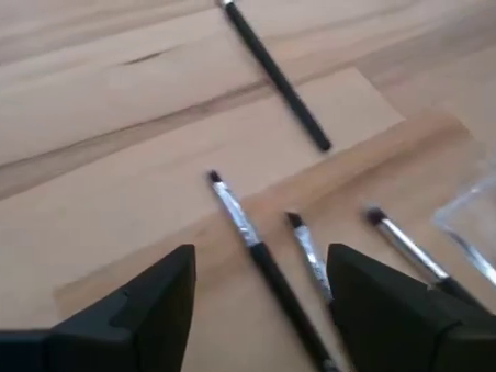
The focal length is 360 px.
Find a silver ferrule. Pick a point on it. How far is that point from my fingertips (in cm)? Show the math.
Where the fingertips would meet: at (265, 263), depth ≈ 11.0 cm
Silver ferrule: at (247, 232), depth ≈ 14.1 cm
Ahead = object depth − fingertip depth = 14.1 − 11.0 = 3.1 cm
Right of the fingertips ≈ -0.4 cm
Down from the fingertips ≈ -0.7 cm
Straight-line distance = √(ahead² + right² + down²) = √(3.1² + (-0.4)² + (-0.7)²) = 3.2 cm
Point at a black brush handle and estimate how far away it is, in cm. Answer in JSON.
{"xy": [303, 115], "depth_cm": 17.1}
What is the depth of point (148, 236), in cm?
13.6
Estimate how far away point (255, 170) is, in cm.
15.5
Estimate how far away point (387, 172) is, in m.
0.164
